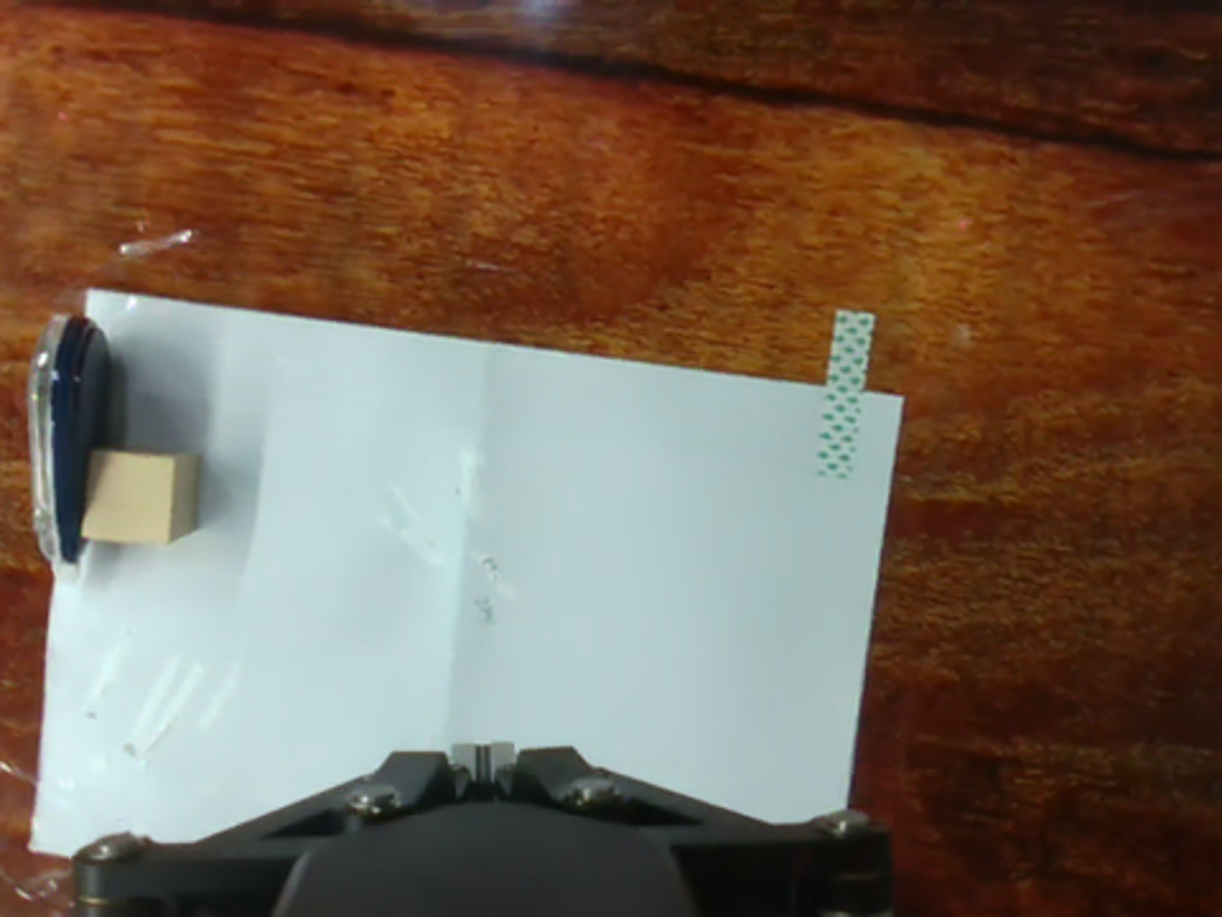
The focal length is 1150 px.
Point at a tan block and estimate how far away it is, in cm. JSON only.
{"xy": [143, 485], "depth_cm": 39.5}
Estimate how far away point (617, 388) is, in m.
0.42
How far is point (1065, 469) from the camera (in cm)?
41.4
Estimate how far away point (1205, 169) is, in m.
0.41
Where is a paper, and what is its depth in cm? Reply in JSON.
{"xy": [528, 548], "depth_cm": 42.2}
